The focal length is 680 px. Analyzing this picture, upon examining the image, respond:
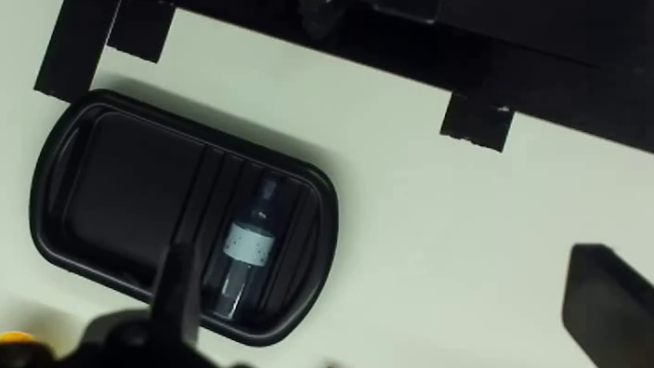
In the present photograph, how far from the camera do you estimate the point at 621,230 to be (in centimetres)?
55.5

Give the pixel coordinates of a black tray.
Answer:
(113, 191)

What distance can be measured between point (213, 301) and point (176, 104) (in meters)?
0.17

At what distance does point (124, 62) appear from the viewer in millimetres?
575

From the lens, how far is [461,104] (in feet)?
1.84

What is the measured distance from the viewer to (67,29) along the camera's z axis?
57.8cm

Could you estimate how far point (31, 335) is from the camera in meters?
0.58

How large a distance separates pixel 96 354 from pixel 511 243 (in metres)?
0.48

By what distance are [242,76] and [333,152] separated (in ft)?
0.33

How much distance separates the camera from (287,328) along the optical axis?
0.55 meters

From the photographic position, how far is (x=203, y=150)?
57.0cm

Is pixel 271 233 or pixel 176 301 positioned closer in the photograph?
pixel 176 301

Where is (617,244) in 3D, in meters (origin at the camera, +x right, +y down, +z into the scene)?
(0.221, 0.047, 0.555)

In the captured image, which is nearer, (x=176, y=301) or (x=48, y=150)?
(x=176, y=301)

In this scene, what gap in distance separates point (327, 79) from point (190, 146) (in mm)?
128

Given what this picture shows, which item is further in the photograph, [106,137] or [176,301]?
[106,137]

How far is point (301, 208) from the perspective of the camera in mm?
557

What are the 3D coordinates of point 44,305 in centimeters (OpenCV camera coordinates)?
(-24.9, 10.7, 57.8)
